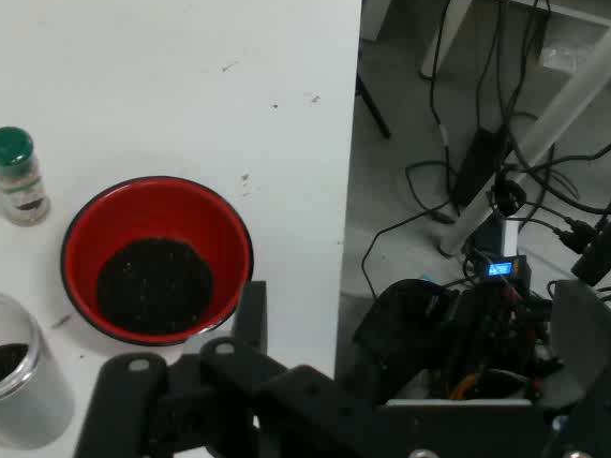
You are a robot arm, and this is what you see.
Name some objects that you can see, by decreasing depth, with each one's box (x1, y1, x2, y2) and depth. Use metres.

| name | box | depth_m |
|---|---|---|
| black power adapter | [451, 127, 507, 206] | 1.409 |
| red bowl | [61, 176, 253, 345] | 0.590 |
| dark soil | [96, 238, 213, 335] | 0.563 |

